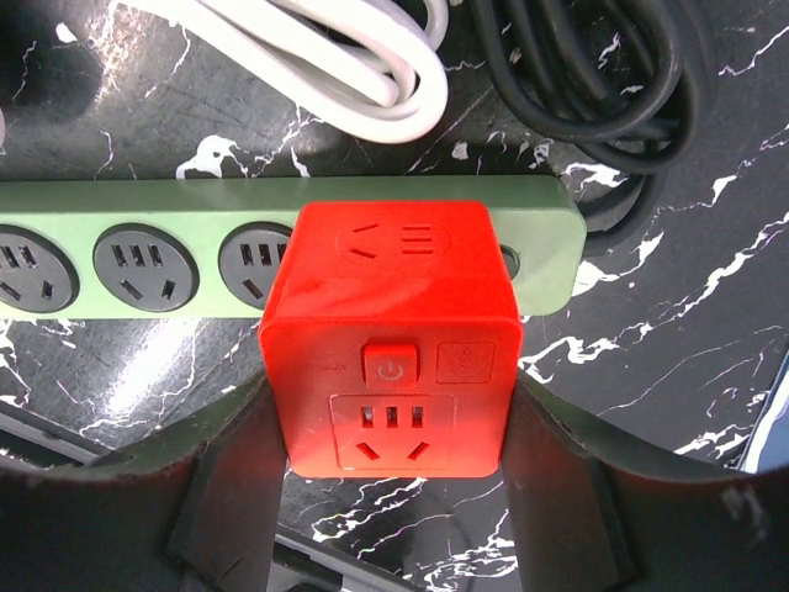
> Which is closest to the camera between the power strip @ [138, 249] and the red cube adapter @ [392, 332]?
red cube adapter
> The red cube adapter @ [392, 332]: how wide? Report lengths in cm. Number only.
5.8
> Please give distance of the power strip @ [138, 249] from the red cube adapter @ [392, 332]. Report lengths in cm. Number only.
11.1
